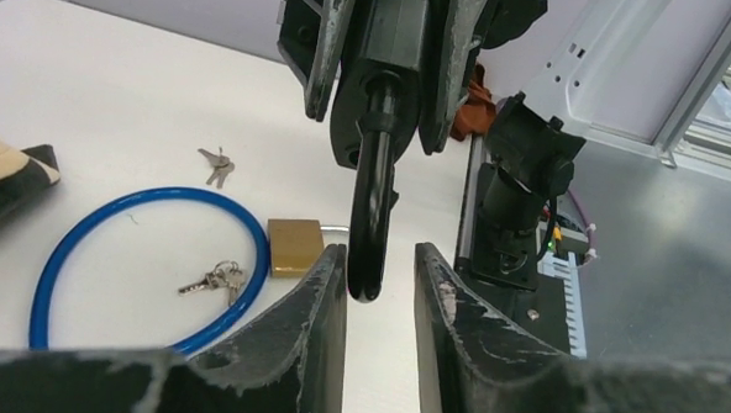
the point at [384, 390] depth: 43 cm
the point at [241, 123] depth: 65 cm
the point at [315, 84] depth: 15 cm
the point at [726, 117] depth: 96 cm
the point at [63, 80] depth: 65 cm
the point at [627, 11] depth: 44 cm
